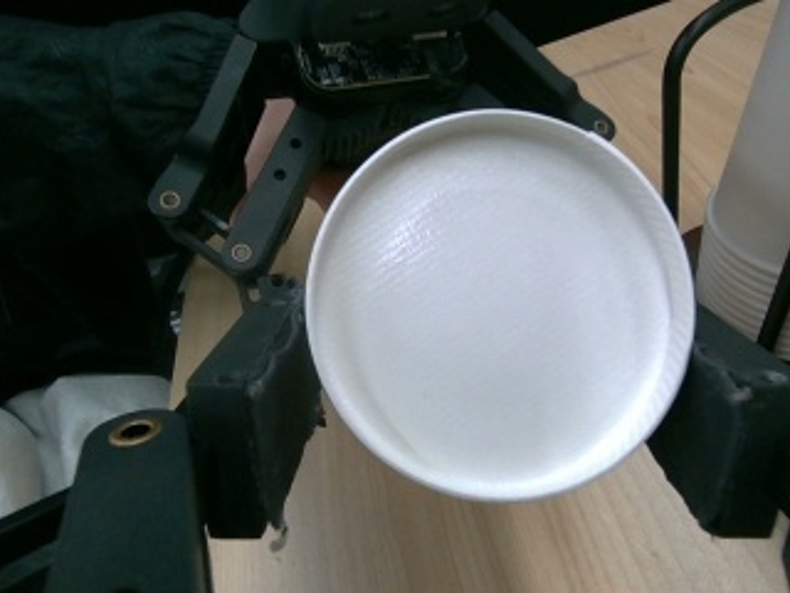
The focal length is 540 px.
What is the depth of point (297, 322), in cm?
8.3
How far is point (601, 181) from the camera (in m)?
0.077
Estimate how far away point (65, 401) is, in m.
0.307
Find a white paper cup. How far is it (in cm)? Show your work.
Location: (502, 305)
Edge pixels: (499, 112), (499, 500)
Span in pixels = 500 − 112 = 388 px
Real span ≈ 5.3 cm
Distance = focal length × real span ÷ span in pixels = 540 × 5.3 ÷ 388 = 7.4 cm
